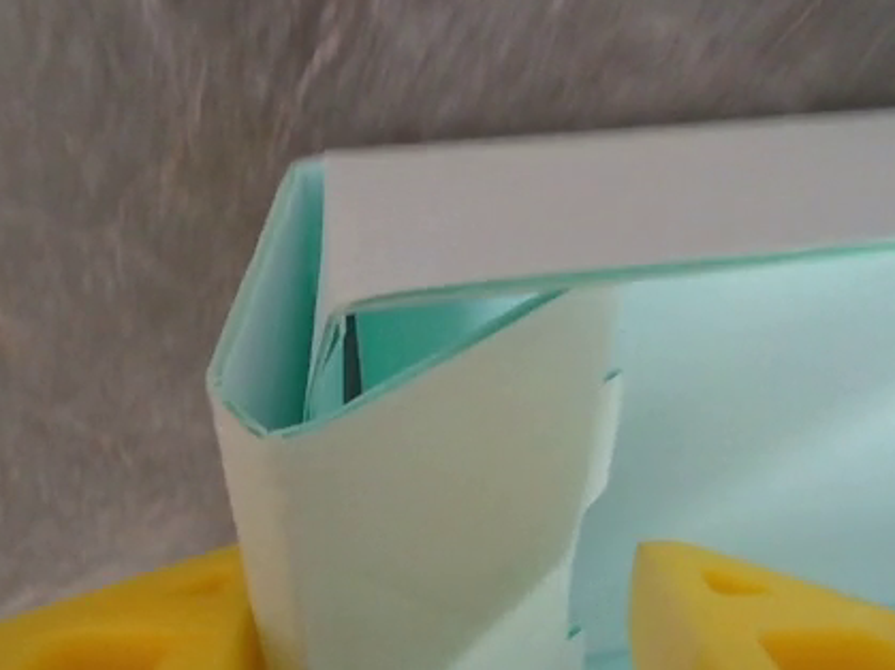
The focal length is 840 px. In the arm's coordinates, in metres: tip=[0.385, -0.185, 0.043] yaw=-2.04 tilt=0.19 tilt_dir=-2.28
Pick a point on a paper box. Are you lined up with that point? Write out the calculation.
Paper box: at (825, 348)
Going straight down, the gripper lands at: (461, 577)
Gap right in the picture ≈ 0.058 m
Gap up in the picture ≈ 0.005 m
Picture right, in the arm's axes = (cos(yaw), sin(yaw)) = (cos(-2.04), sin(-2.04)) = (-0.452, -0.892)
Picture up, in the arm's axes = (-sin(yaw), cos(yaw)) = (0.892, -0.452)
Move = gap right · picture right + gap up · picture up = 0.058 · (-0.452, -0.892) + 0.005 · (0.892, -0.452) = (-0.022, -0.054) m
Target = tip + move = (0.385, -0.185) + (-0.022, -0.054) = (0.363, -0.239) m
Distance to move = √((-0.022)² + (-0.054)²) = 0.058 m
Lined up (within 0.02 m)? 0.058 ≥ 0.02, so no
